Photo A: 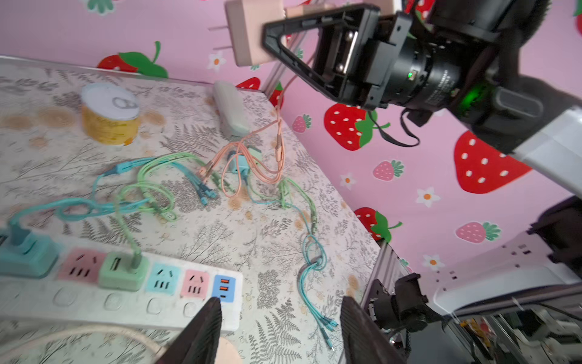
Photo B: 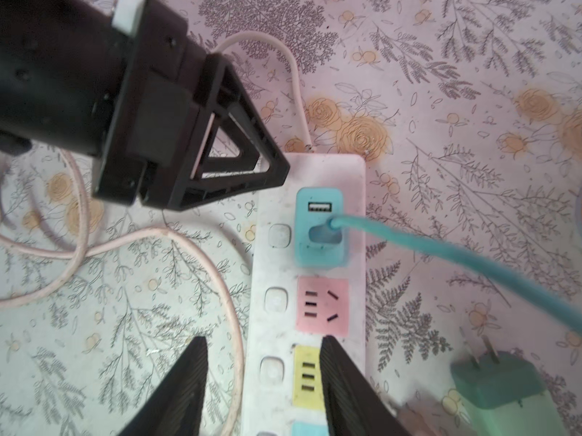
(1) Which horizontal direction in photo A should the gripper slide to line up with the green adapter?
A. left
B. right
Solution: A
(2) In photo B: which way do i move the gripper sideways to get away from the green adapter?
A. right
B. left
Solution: B
